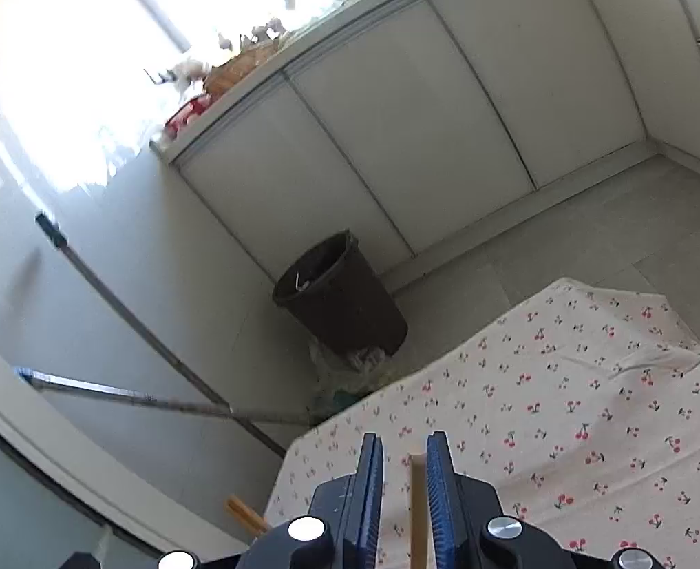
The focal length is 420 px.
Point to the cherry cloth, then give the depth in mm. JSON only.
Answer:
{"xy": [652, 440], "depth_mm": 278}

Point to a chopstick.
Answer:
[419, 530]

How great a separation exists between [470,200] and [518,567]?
1156mm

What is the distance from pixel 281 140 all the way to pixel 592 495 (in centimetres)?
104.6

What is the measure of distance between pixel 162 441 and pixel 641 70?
1.35m

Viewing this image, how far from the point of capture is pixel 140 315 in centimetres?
77.1

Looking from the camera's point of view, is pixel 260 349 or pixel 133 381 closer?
pixel 133 381

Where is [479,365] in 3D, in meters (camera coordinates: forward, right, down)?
(0.483, 0.154, 0.095)

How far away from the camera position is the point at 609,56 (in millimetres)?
873

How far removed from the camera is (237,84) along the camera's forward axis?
1.00 meters

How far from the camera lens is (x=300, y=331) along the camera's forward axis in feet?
4.15

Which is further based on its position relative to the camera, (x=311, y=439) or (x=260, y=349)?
(x=260, y=349)

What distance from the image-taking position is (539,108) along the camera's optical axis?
98.3cm

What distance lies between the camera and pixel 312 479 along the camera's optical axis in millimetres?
516

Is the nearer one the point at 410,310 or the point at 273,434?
the point at 273,434

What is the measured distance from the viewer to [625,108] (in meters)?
0.94

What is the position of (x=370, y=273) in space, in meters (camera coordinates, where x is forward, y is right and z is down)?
(1.055, 0.051, -0.027)

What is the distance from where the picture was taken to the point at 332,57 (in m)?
0.96

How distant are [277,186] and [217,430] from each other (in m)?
0.66
